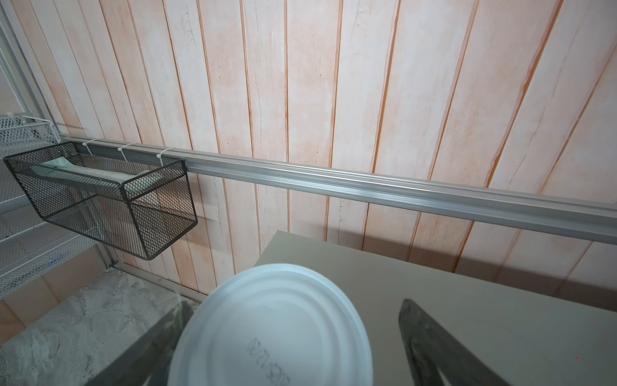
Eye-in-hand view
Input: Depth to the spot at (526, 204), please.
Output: Around 24.2 cm
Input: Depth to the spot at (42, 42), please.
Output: Around 45.1 cm
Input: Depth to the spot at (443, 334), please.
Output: Around 7.0 cm
